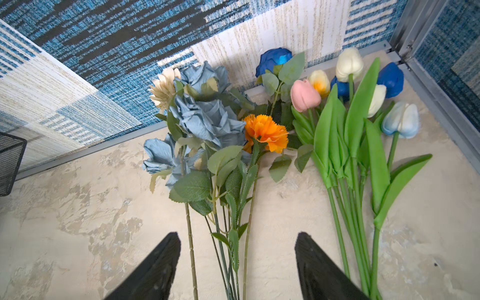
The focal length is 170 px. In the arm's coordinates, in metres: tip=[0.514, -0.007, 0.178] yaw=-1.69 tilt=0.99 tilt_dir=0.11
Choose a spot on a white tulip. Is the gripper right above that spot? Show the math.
White tulip: pixel (349, 64)
Spot straight below the gripper: (276, 245)
Offset right in the picture ≈ 0.126 m
Offset up in the picture ≈ 0.199 m
Picture right, in the arm's axes = (cos(yaw), sin(yaw)) = (cos(-1.69), sin(-1.69)) = (-0.119, -0.993)
Picture up, in the arm's axes = (-sin(yaw), cos(yaw)) = (0.993, -0.119)
Move = offset right × picture right + offset up × picture up = 0.126 × (-0.119, -0.993) + 0.199 × (0.993, -0.119) = (0.183, -0.149) m
New position = tip + move = (0.514, -0.007) + (0.183, -0.149) = (0.697, -0.156) m
Distance to move = √(0.183² + (-0.149)²) = 0.236 m
Lined up (within 0.02 m)? 0.236 ≥ 0.02, so no
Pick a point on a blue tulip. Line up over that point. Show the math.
Blue tulip: pixel (390, 75)
Spot straight below the gripper: (276, 245)
Offset right in the picture ≈ 0.180 m
Offset up in the picture ≈ 0.191 m
Picture right, in the arm's axes = (cos(yaw), sin(yaw)) = (cos(-1.69), sin(-1.69)) = (-0.119, -0.993)
Picture up, in the arm's axes = (-sin(yaw), cos(yaw)) = (0.993, -0.119)
Move = offset right × picture right + offset up × picture up = 0.180 × (-0.119, -0.993) + 0.191 × (0.993, -0.119) = (0.168, -0.201) m
New position = tip + move = (0.514, -0.007) + (0.168, -0.201) = (0.682, -0.208) m
Distance to move = √(0.168² + (-0.201)²) = 0.262 m
Lined up to begin with (within 0.02 m)? 0.262 ≥ 0.02, so no
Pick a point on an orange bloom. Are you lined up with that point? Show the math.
Orange bloom: pixel (262, 129)
Spot straight below the gripper: (276, 245)
Offset right in the picture ≈ 0.006 m, ignoring height (the point only appears left of the landing spot because of the viewpoint)
Offset up in the picture ≈ 0.122 m
Picture right, in the arm's axes = (cos(yaw), sin(yaw)) = (cos(-1.69), sin(-1.69)) = (-0.119, -0.993)
Picture up, in the arm's axes = (-sin(yaw), cos(yaw)) = (0.993, -0.119)
Move = offset right × picture right + offset up × picture up = 0.006 × (-0.119, -0.993) + 0.122 × (0.993, -0.119) = (0.120, -0.020) m
New position = tip + move = (0.514, -0.007) + (0.120, -0.020) = (0.634, -0.027) m
Distance to move = √(0.120² + (-0.020)²) = 0.122 m
Lined up (within 0.02 m)? 0.122 ≥ 0.02, so no
